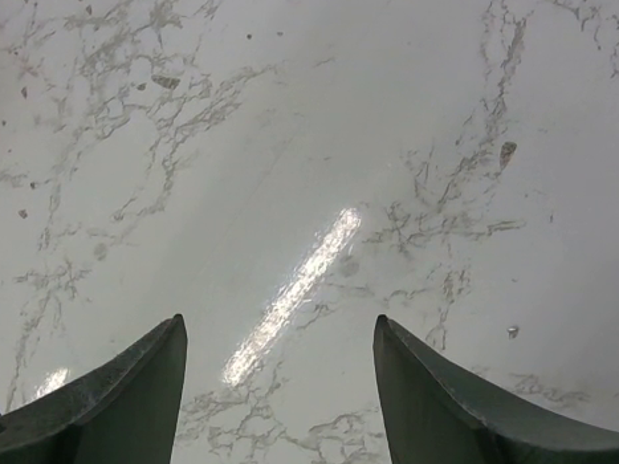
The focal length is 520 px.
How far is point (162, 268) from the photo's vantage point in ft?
1.179

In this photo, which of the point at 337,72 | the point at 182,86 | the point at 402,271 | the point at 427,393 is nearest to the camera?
the point at 427,393

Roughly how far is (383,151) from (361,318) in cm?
9.9

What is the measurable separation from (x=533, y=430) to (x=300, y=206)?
25.8 centimetres

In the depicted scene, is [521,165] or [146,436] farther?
[521,165]

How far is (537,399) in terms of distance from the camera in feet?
0.866

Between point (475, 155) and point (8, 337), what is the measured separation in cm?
38.1

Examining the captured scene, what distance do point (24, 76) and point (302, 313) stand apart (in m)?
0.323

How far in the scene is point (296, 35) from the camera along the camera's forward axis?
1.120 feet

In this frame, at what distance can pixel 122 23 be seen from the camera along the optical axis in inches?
15.73

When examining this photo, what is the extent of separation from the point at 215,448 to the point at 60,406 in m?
0.269

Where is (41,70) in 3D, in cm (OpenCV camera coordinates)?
(-22.4, -13.4, 42.8)

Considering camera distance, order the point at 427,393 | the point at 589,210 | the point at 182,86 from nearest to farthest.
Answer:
the point at 427,393 → the point at 589,210 → the point at 182,86

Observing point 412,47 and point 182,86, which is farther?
point 182,86

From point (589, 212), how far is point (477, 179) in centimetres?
5.7

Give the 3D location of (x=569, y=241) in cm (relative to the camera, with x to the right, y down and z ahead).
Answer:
(13.2, 0.5, 26.8)

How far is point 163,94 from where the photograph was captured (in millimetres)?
377

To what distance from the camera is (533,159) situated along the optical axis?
0.918ft

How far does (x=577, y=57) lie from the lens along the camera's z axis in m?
0.278

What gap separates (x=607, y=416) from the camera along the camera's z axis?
9.92 inches

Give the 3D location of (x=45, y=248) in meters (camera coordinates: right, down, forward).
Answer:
(-0.212, 0.013, 0.404)

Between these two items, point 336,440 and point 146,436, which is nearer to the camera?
point 146,436

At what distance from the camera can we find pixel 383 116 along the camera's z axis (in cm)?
31.3
